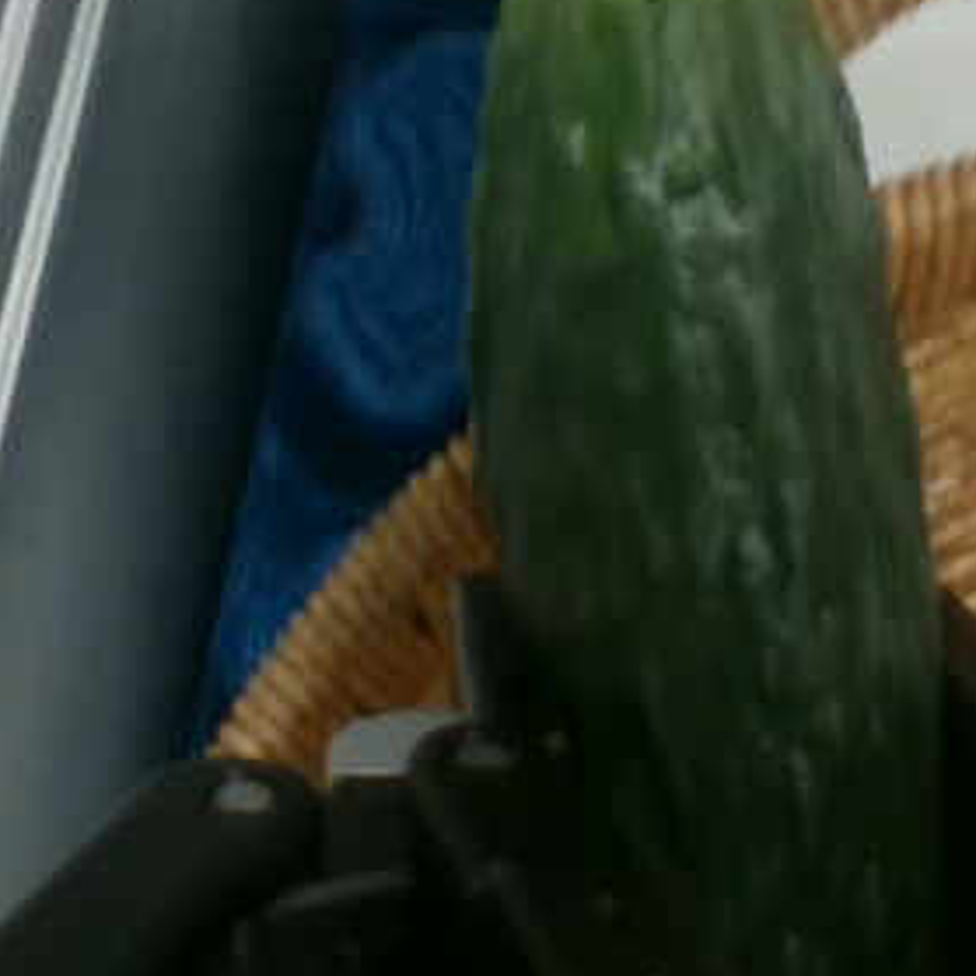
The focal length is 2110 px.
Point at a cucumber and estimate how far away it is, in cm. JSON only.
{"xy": [697, 435], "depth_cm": 14.1}
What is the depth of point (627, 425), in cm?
14.2
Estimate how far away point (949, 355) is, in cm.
24.9
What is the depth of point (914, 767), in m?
0.15
